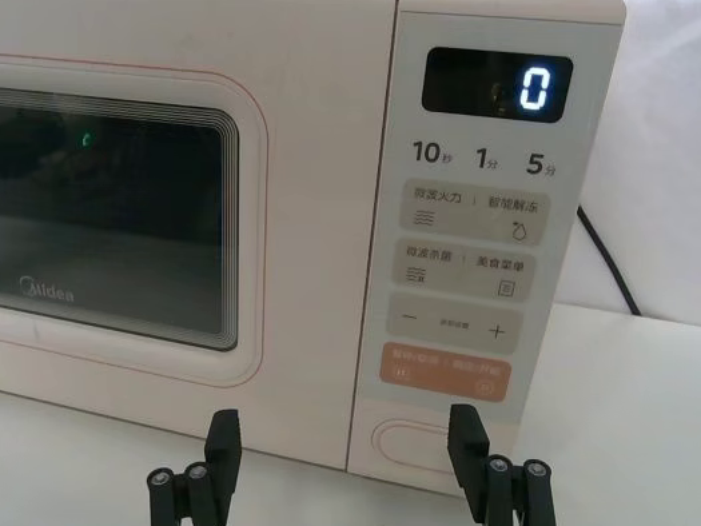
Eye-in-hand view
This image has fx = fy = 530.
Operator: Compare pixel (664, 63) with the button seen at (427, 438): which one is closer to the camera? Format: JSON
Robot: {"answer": "button seen at (427, 438)"}
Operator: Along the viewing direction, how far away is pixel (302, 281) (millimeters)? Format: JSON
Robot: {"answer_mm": 246}
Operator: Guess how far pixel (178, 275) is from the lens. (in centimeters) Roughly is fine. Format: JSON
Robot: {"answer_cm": 26}
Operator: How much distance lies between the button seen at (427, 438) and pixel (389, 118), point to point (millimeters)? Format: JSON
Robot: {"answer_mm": 157}
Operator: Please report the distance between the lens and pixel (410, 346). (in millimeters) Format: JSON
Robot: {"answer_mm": 248}
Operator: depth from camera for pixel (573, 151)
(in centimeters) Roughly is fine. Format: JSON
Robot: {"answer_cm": 20}
